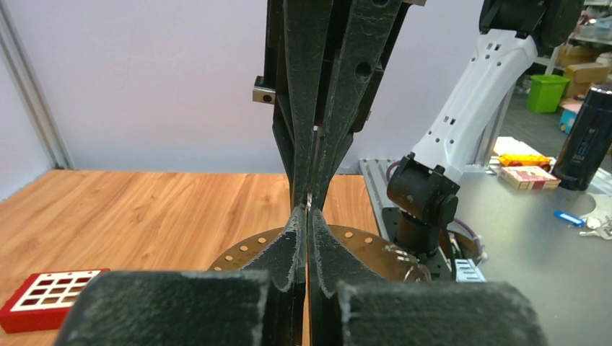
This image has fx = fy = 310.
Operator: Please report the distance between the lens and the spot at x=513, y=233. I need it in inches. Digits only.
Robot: 21.2
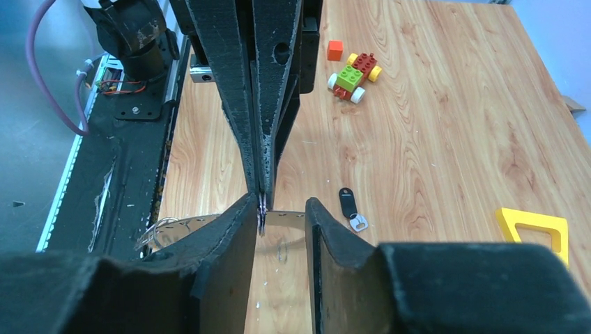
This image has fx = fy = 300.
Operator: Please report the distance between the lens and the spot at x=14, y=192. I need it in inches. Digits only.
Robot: 15.7
